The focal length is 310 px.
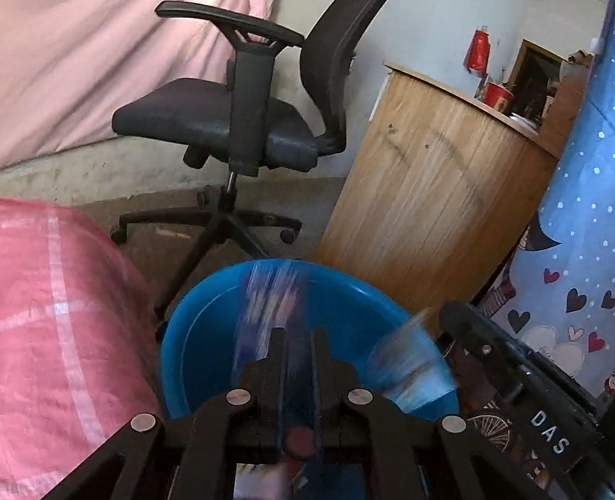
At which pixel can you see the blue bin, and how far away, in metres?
[212,335], 0.266 metres

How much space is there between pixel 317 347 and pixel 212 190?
1.18m

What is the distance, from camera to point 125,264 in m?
0.29

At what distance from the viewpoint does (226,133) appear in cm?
48.6

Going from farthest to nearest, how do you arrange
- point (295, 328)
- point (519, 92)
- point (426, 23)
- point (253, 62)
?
1. point (519, 92)
2. point (426, 23)
3. point (253, 62)
4. point (295, 328)

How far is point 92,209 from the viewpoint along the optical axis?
36.80 inches

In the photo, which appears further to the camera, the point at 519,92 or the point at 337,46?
the point at 519,92

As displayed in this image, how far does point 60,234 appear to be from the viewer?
0.599 feet

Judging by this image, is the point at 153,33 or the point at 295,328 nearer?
the point at 295,328

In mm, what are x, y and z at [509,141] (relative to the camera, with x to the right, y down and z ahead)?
(355, -191, 428)

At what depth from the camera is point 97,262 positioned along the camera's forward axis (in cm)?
19.9

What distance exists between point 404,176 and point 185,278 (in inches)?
22.82

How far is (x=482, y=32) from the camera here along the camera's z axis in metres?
1.68

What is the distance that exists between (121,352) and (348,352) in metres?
0.26

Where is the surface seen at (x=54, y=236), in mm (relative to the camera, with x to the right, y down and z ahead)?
(-194, -12, 177)

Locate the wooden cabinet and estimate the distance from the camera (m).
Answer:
(432, 200), 0.570 m

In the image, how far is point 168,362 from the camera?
18.7 cm

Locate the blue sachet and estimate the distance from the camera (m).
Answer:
[264, 307], 0.136 m

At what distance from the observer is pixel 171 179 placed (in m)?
1.16

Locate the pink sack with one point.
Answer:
(18, 301)

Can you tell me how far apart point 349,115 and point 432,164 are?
1.16 m
